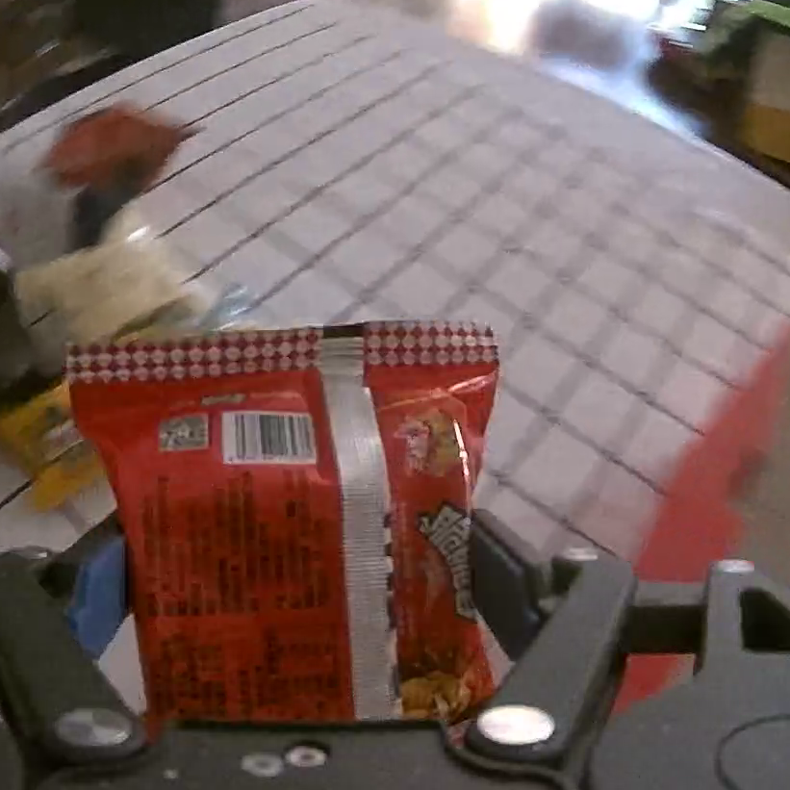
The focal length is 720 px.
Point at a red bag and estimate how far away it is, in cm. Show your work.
Pixel: (277, 470)
Endpoints: (122, 522), (469, 521)
Size in pixels = √((469 - 122)² + (522 - 521)²) = 347 px
True size ≈ 6.2 cm
Distance from the camera = focal length × true size / size in pixels = 720 × 6.2 / 347 = 12.9 cm
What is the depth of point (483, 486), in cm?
31.3
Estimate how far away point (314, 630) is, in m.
0.116
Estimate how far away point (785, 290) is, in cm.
41.1
